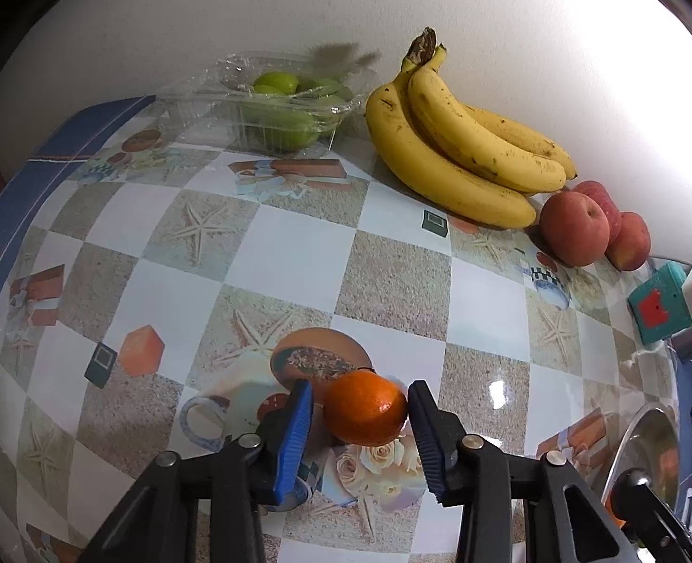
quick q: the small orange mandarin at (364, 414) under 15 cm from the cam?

Yes

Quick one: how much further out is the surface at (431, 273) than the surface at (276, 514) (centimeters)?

8.0

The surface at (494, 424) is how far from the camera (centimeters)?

13.6

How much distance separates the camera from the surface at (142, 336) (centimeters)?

13.2

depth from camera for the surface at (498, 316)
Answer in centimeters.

17.3

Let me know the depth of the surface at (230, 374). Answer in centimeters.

13.3

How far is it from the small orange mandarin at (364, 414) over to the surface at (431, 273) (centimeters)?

10.9

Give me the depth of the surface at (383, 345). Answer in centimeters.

15.3

